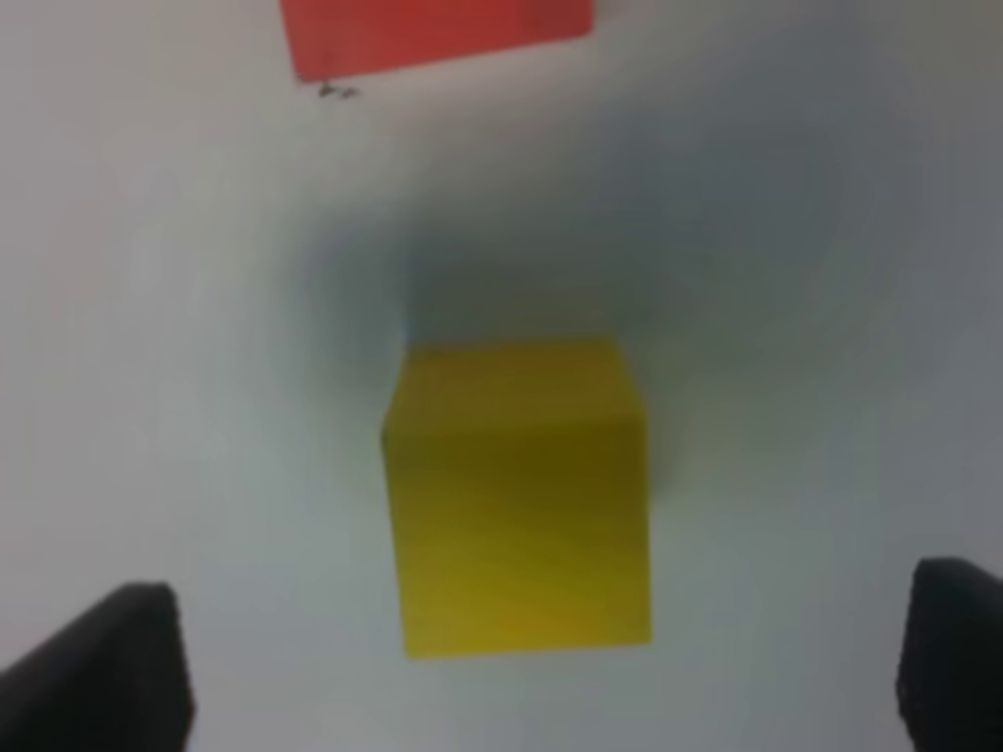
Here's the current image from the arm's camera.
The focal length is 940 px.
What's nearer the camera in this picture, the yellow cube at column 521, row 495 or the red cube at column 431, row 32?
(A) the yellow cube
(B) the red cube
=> (B)
